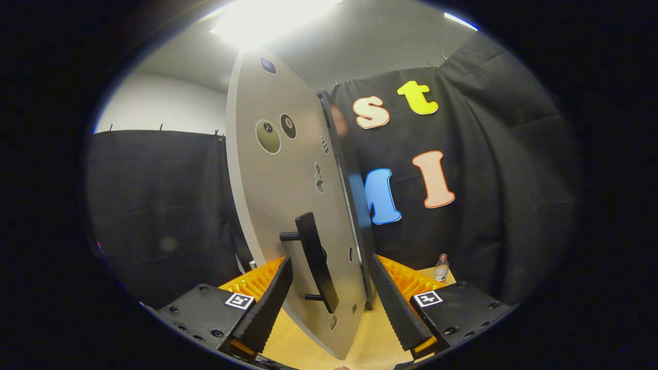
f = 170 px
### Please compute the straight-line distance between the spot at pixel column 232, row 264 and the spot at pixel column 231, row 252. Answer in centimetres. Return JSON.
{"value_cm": 11.0}

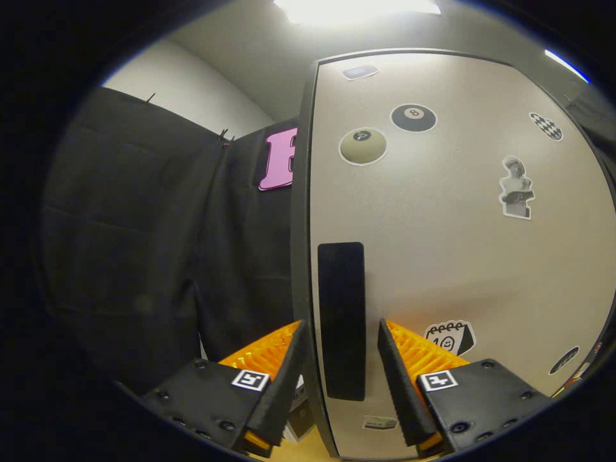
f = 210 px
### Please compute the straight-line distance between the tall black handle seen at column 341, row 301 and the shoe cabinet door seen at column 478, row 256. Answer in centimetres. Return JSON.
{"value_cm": 11.1}

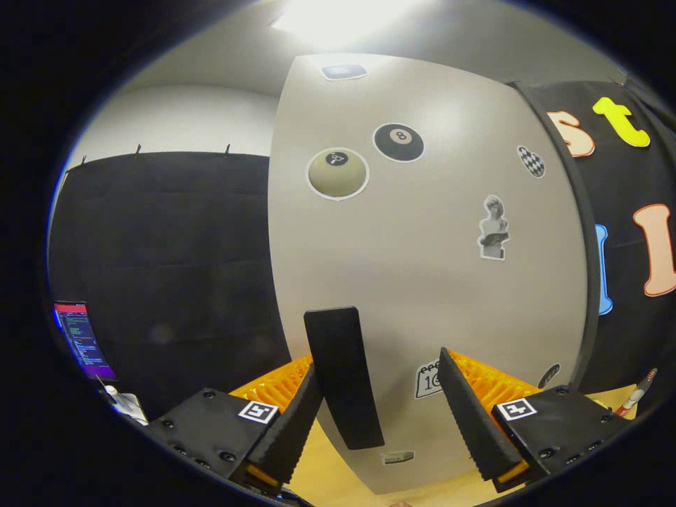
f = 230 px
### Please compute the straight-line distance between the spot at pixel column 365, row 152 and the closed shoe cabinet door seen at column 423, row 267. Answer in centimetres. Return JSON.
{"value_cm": 10.6}

